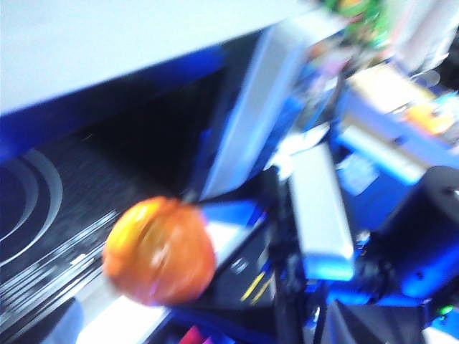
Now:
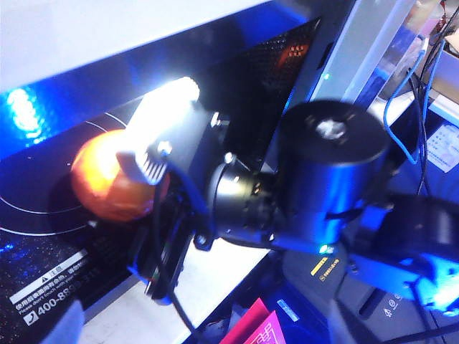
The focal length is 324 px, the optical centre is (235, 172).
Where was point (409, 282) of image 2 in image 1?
moved
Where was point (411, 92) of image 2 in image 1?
[325, 123]
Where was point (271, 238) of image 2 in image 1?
moved
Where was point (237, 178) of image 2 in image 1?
moved
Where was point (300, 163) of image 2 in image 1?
moved
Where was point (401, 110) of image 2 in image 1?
[317, 140]
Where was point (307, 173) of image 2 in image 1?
moved
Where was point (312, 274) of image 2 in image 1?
[244, 298]
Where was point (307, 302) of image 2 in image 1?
hidden
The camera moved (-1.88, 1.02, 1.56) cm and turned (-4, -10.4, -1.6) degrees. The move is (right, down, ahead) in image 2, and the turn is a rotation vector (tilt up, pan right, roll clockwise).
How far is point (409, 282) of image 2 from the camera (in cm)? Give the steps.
In image 1: it moved, so can't triangulate
Estimated depth ≈ 20.7 cm
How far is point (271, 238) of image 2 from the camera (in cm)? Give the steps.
In image 1: it moved, so can't triangulate
Estimated depth ≈ 24.2 cm
